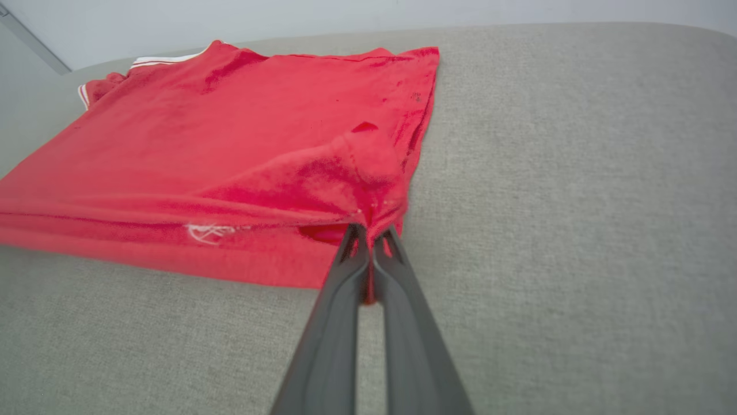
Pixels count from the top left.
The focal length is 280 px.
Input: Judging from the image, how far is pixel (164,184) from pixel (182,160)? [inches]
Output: It's about 1.1 inches.
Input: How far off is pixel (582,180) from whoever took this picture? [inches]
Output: Maybe 7.4 inches.
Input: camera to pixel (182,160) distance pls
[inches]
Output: Its depth is about 9.5 inches.
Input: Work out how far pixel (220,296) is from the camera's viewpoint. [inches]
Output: The depth is 7.1 inches.
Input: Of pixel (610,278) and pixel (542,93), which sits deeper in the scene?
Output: Pixel (542,93) is further.
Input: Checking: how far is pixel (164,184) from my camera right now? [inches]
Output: Close to 8.8 inches.
